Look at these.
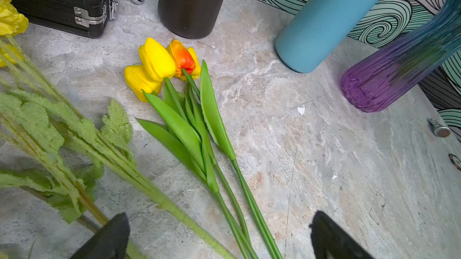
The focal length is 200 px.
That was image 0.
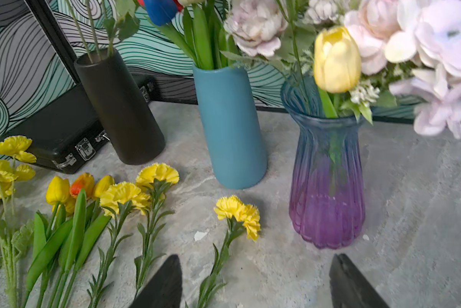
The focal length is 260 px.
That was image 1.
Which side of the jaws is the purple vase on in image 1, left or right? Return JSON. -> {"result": "right"}
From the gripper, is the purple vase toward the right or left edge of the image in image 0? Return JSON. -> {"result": "right"}
